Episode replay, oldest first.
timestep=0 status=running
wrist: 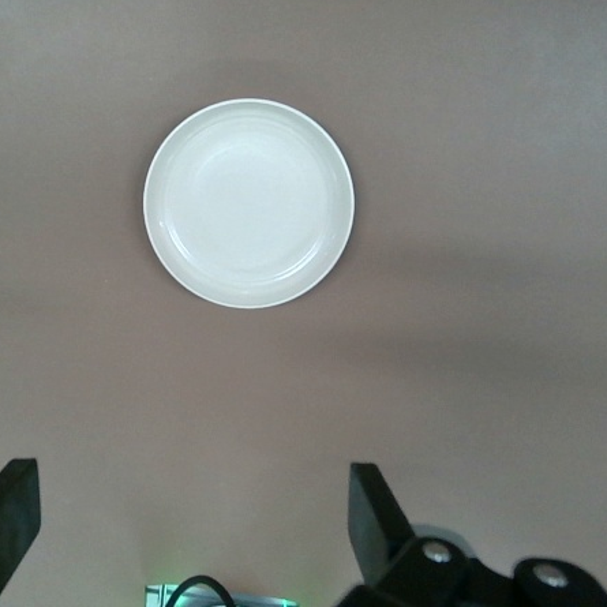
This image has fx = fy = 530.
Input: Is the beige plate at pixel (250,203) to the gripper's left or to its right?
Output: Right.
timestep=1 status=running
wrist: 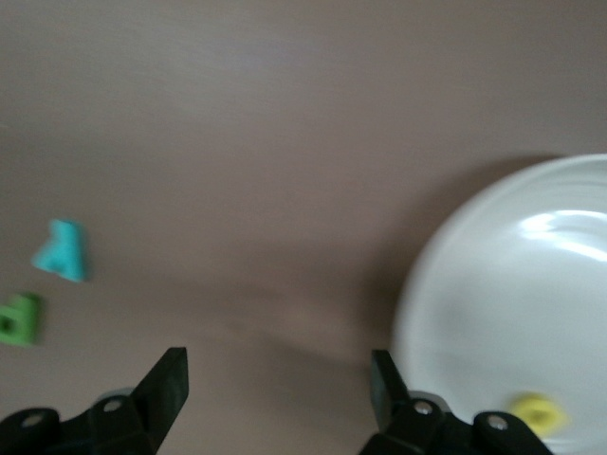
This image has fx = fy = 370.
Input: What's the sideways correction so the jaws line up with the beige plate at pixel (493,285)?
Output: 120 millimetres to the right.
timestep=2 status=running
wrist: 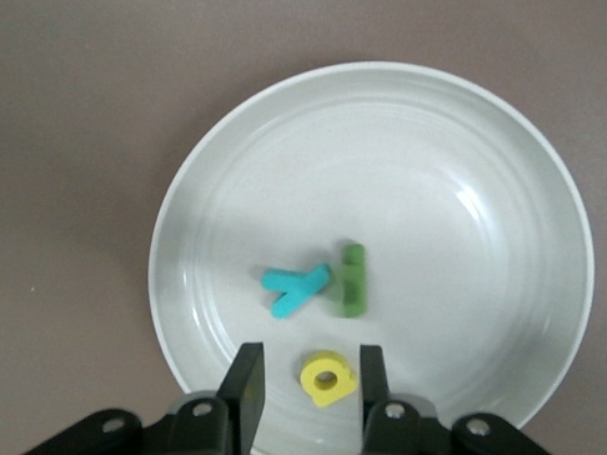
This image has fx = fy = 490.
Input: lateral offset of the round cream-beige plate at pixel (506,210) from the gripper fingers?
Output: 87 millimetres to the right.
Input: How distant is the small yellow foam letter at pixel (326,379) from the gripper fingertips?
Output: About 89 millimetres.
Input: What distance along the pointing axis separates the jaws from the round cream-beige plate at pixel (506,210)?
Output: About 67 millimetres.
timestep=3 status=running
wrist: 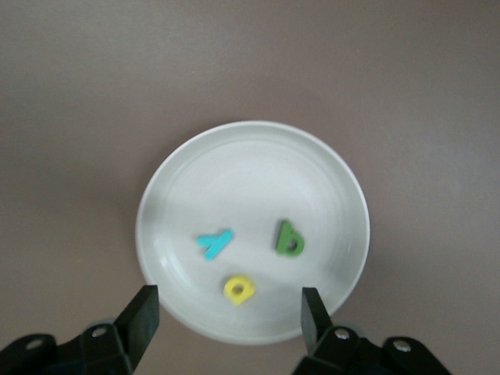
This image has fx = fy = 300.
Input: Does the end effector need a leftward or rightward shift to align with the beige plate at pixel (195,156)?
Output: Left.
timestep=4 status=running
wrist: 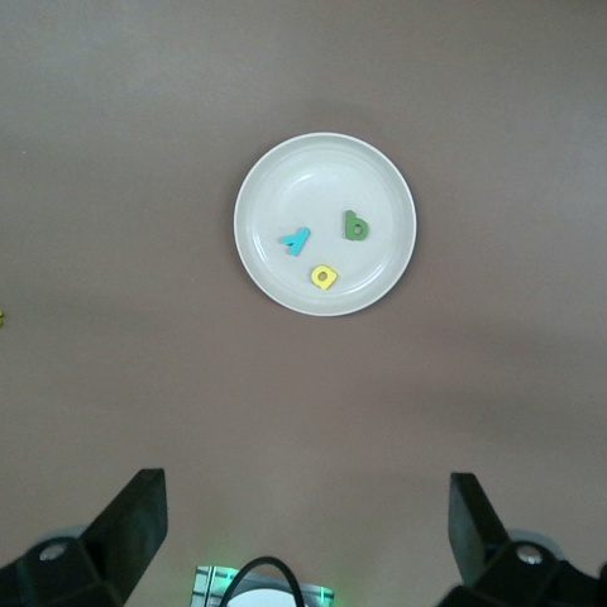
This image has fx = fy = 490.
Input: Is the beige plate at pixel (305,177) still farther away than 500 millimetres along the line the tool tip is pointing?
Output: No.
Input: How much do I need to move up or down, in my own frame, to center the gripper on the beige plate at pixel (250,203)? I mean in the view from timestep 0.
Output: 94 millimetres up.
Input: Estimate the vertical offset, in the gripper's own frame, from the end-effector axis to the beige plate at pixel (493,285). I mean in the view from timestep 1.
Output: 21 millimetres up.
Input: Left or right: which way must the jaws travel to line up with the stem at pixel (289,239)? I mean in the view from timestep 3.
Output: Right.
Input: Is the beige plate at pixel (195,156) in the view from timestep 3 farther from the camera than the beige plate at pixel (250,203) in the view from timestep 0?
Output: No.
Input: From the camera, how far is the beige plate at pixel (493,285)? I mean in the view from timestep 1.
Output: About 211 millimetres.
